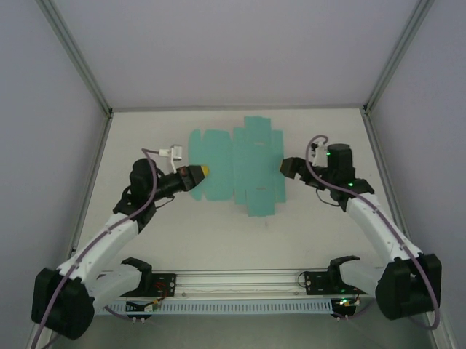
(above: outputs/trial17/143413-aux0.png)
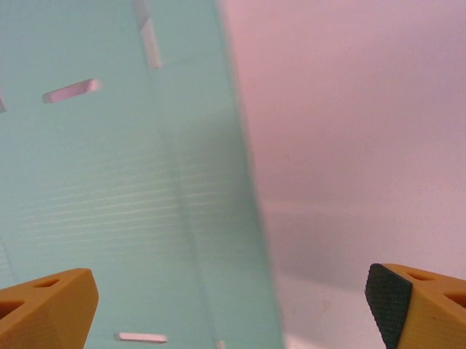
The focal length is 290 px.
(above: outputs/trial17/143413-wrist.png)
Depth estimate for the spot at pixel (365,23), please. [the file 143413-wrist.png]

233 mm

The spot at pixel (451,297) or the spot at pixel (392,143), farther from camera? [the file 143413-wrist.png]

The spot at pixel (392,143)

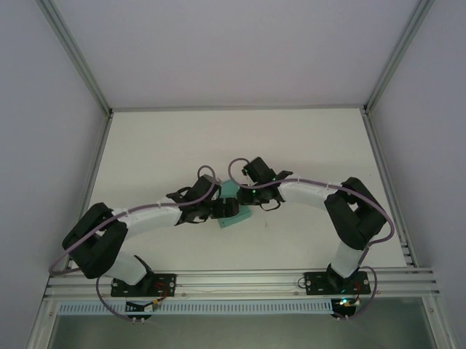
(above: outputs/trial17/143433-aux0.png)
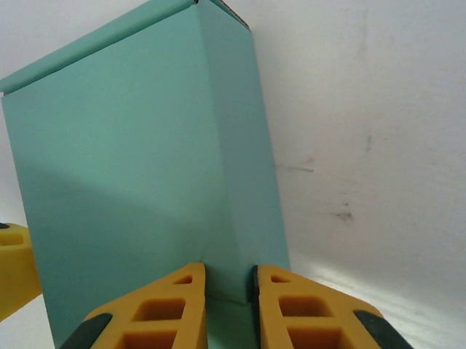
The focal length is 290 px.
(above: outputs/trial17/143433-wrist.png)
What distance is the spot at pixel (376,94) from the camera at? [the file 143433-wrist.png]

94 mm

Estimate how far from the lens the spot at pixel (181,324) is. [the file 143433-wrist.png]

60 mm

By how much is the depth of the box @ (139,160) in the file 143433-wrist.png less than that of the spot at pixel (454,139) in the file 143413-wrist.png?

117 mm

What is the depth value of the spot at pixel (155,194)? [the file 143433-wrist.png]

91 mm

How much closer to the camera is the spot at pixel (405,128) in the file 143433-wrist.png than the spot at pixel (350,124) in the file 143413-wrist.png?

152 mm

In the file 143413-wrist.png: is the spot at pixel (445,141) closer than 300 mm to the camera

Yes

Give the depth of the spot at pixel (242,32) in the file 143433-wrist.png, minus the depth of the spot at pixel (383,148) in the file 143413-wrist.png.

-137 mm

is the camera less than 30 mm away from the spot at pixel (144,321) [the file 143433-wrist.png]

No

